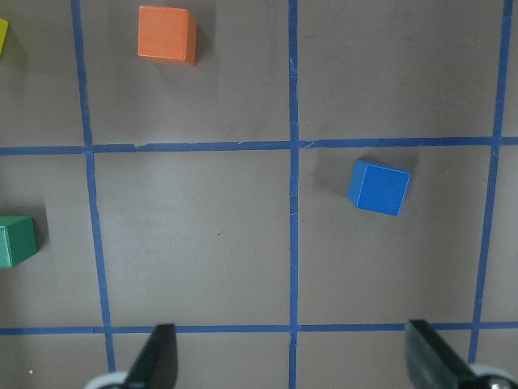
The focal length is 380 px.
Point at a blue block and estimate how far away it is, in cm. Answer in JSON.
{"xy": [378, 186], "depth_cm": 40.2}
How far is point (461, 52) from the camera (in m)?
0.420
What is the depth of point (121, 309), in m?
0.489
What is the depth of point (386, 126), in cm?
43.7
